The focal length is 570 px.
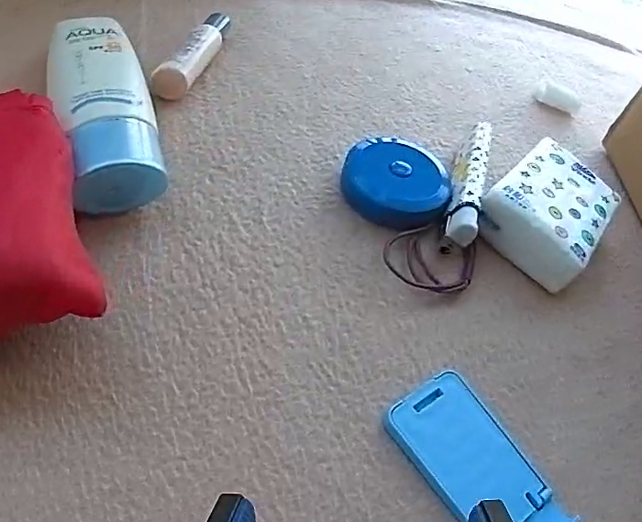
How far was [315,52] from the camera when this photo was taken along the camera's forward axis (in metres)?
0.326

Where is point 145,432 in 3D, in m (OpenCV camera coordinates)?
(-0.059, 0.055, 0.175)

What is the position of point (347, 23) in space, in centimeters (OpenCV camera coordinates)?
(1.5, -16.2, 35.8)

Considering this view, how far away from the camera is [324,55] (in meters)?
0.327

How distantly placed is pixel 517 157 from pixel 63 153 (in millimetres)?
237

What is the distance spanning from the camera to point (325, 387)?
19.8cm

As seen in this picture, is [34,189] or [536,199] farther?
[536,199]

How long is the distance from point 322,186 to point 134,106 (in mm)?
92

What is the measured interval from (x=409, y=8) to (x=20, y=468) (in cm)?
38.4

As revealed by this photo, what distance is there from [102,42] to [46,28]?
3.29 inches

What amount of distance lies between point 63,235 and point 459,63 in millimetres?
284

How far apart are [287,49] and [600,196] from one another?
7.67 inches

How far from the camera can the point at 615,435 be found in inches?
8.28

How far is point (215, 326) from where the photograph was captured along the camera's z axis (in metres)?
0.204

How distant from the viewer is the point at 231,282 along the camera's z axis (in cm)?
21.7

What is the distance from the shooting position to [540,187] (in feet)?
0.818

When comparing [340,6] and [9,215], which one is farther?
[340,6]

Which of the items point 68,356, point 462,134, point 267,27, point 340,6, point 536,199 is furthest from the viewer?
point 340,6

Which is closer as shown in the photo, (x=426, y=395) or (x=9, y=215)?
(x=9, y=215)

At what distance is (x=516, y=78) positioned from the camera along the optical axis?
367 mm

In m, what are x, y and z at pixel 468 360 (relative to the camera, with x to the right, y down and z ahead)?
(0.059, 0.039, 0.218)

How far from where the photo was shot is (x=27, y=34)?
0.297m

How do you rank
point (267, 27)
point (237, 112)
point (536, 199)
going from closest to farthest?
point (536, 199) → point (237, 112) → point (267, 27)
